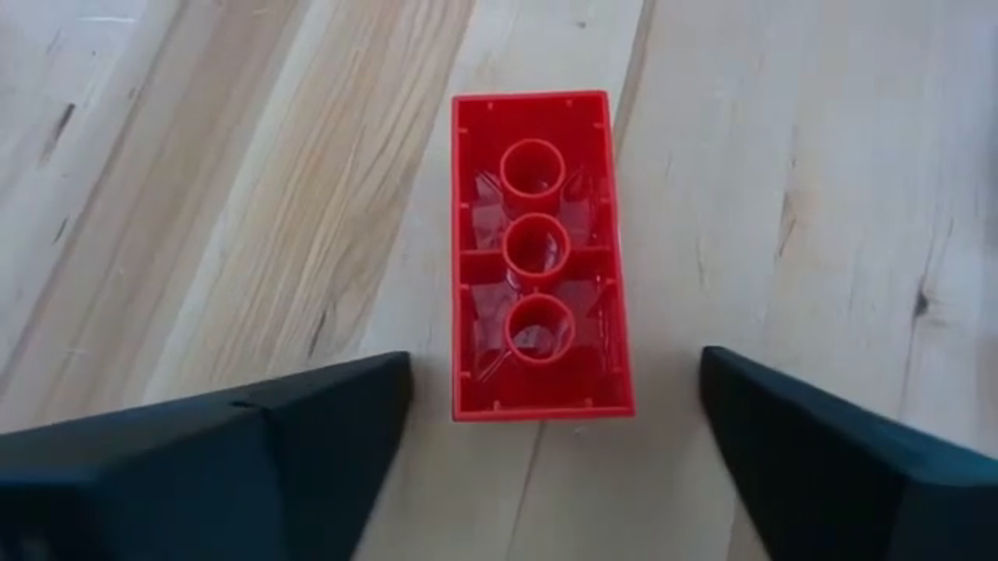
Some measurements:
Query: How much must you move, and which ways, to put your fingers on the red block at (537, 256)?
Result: 0.4 centimetres to the left / 2.7 centimetres up / 0.4 centimetres back
